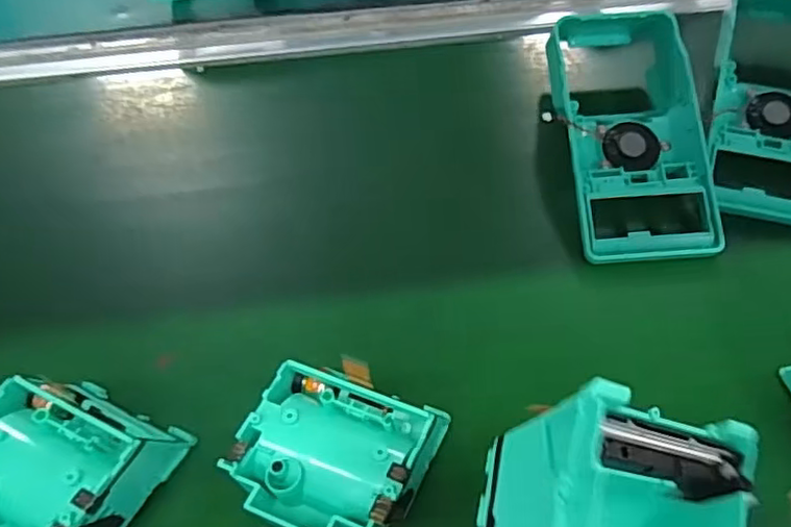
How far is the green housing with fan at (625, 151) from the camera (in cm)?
39.8
